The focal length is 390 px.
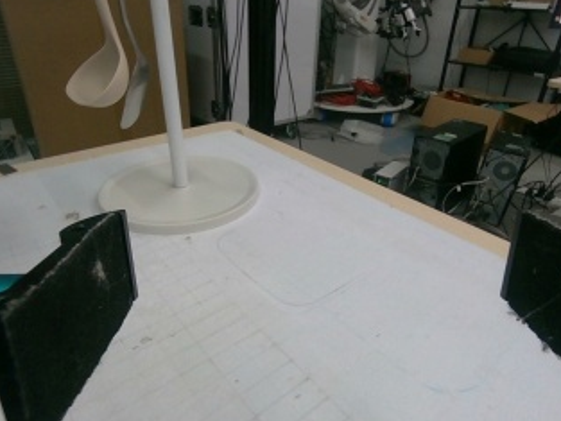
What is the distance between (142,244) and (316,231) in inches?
7.66

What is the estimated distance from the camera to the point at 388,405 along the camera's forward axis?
10.48 inches

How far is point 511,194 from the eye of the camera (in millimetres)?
1597

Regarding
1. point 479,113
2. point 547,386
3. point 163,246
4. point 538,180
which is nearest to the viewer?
point 547,386

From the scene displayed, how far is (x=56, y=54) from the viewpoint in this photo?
160.1 centimetres

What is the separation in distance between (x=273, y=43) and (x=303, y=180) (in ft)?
3.489

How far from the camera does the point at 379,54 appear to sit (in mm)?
3341

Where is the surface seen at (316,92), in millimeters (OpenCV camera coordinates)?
(260, -859, 2825)

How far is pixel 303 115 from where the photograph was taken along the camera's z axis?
2.646 meters

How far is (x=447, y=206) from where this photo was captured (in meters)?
1.748

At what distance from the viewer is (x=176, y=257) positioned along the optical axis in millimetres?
405

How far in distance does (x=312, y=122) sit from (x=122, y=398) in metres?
2.845

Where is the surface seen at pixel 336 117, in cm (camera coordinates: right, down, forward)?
(43.0, -72.2, 301.7)

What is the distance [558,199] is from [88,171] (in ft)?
6.819

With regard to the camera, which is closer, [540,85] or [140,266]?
[140,266]

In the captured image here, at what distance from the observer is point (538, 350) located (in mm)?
311

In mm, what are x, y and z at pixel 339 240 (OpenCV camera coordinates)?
(66, 34, 440)

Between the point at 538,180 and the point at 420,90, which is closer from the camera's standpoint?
the point at 538,180

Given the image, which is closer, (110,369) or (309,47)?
(110,369)

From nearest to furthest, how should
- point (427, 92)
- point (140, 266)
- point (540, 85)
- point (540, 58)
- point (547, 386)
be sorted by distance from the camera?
point (547, 386)
point (140, 266)
point (540, 58)
point (540, 85)
point (427, 92)

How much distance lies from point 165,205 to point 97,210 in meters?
0.089

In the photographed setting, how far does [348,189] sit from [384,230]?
0.363 feet

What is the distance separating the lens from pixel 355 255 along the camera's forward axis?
416 mm
